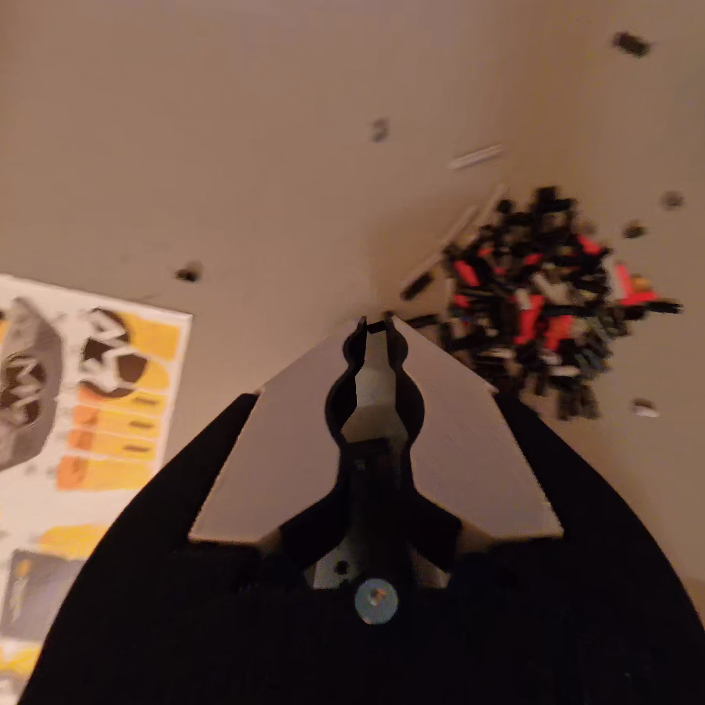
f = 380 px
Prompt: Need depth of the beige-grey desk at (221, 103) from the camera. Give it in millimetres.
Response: 178mm

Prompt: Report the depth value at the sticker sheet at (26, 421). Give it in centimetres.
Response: 18.1cm

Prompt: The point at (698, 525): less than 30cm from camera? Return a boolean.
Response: true

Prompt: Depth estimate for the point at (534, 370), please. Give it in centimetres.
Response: 17.7cm

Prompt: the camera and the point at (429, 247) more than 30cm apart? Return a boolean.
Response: false

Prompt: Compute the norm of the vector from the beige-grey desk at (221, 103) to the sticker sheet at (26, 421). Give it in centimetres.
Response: 16.7cm

